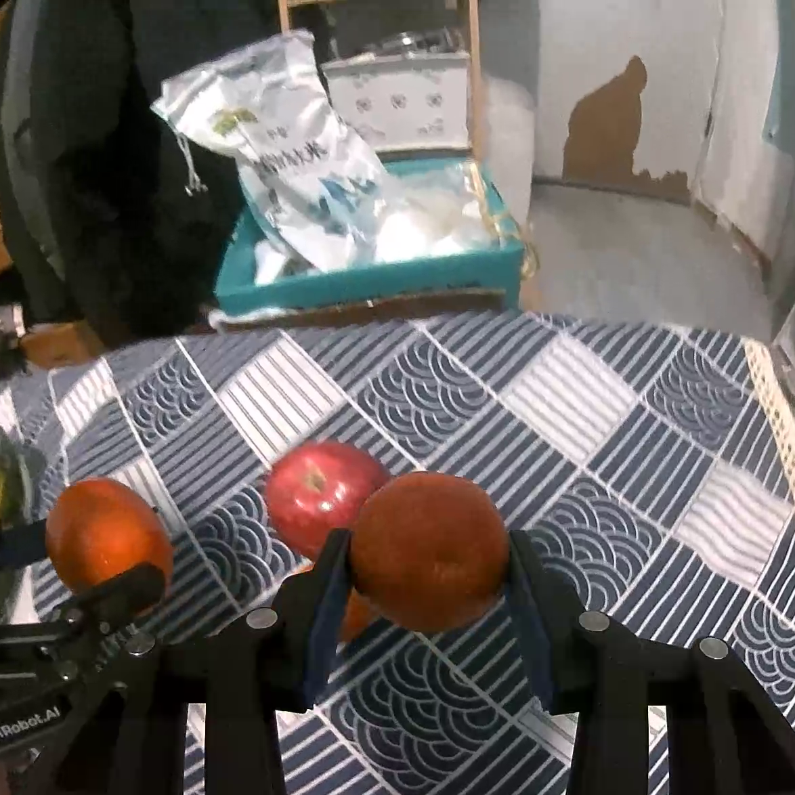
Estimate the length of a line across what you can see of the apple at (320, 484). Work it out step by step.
Actual size ~ 6.2 cm
Endpoints: (275, 531), (357, 447)
Size in pixels = sqrt((357 - 275)**2 + (531 - 447)**2) = 117 px
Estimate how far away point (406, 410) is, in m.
0.285
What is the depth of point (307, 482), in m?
0.202
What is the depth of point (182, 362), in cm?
30.4
